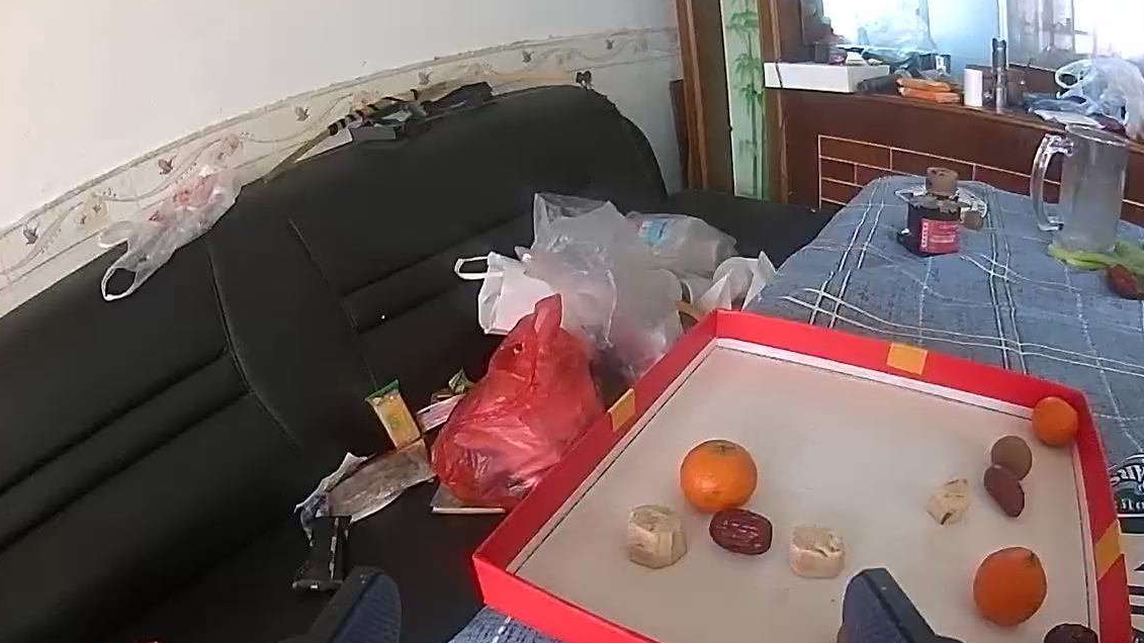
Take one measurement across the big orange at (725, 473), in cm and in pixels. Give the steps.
Actual size ≈ 3.4 cm
Edge pixels: (680, 484), (756, 466)
Size in pixels = √((756 - 680)² + (484 - 466)²) = 78 px
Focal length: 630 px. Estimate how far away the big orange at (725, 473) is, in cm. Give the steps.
Distance from the camera = focal length × actual size / size in pixels = 630 × 3.4 / 78 = 27.5 cm
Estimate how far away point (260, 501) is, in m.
0.806
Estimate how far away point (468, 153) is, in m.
1.087
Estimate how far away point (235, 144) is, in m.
0.914
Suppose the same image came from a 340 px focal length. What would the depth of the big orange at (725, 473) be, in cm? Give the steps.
Distance from the camera = focal length × actual size / size in pixels = 340 × 3.4 / 78 = 14.8 cm
